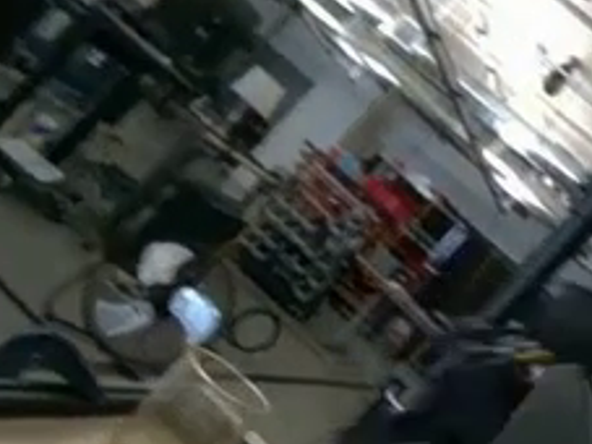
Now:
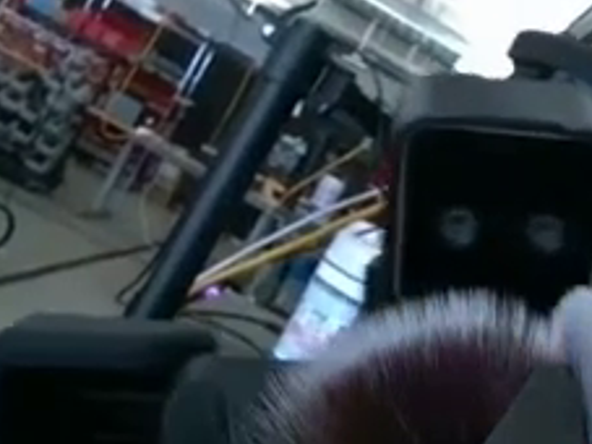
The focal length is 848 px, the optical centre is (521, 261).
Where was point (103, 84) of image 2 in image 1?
[372, 240]
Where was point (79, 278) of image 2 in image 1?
[310, 394]
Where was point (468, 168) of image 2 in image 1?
moved
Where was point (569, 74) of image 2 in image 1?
moved
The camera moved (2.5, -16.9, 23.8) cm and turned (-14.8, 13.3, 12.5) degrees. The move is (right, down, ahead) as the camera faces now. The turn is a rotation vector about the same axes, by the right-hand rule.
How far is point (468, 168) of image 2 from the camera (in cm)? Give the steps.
In image 1: it moved, so can't triangulate
Depth ~ 18.0 cm
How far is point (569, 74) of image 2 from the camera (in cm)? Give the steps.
In image 1: it moved, so can't triangulate
Depth ~ 24.6 cm
